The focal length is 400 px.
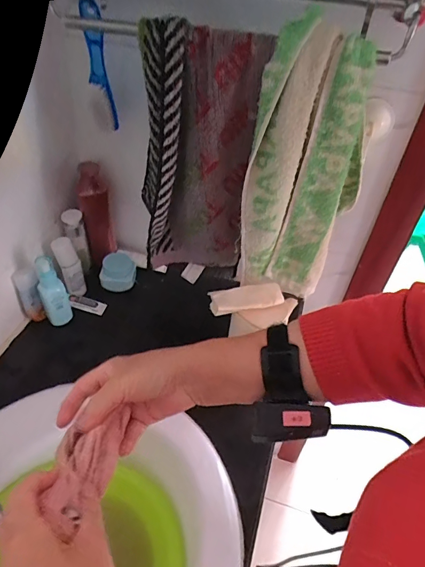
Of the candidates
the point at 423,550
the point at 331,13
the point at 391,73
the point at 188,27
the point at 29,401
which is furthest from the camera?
the point at 29,401

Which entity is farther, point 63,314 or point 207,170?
point 63,314

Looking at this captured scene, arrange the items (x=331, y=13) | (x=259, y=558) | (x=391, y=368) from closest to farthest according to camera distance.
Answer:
(x=391, y=368) → (x=331, y=13) → (x=259, y=558)

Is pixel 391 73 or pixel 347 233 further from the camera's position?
pixel 347 233

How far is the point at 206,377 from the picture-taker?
0.38m

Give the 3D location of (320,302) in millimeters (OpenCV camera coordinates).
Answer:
(228, 40, 838)

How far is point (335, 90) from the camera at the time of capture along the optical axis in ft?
1.52

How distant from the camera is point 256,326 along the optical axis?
1.952ft

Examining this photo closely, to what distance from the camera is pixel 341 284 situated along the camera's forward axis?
0.81 m

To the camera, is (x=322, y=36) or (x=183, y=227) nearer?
(x=322, y=36)

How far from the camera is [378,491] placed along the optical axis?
0.28 metres

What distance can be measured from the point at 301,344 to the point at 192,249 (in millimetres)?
358

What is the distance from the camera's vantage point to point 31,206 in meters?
0.71

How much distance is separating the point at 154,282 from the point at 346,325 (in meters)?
0.57

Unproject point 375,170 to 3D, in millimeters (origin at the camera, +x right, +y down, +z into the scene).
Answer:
(265, -185, 648)

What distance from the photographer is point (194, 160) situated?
1.860 ft

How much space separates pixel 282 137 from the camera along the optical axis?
1.652 ft

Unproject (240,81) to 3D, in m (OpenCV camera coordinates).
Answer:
(0.034, -0.247, 0.486)

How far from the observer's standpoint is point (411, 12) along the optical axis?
1.410ft

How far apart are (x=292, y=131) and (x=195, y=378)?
32.6 centimetres

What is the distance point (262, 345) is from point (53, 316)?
0.48m

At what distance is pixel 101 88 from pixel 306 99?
309 mm

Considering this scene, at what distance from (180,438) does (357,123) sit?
0.51 meters
